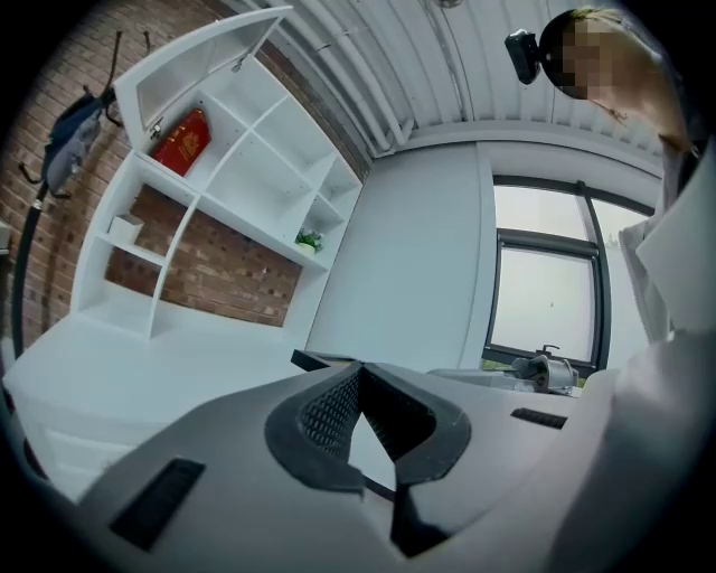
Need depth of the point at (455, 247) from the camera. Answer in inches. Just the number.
39.3

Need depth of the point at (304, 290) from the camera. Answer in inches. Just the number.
41.4

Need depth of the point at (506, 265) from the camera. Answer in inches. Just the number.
41.4

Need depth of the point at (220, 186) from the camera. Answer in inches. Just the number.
24.4

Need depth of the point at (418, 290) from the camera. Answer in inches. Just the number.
40.9

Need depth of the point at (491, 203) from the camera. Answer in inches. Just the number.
37.0

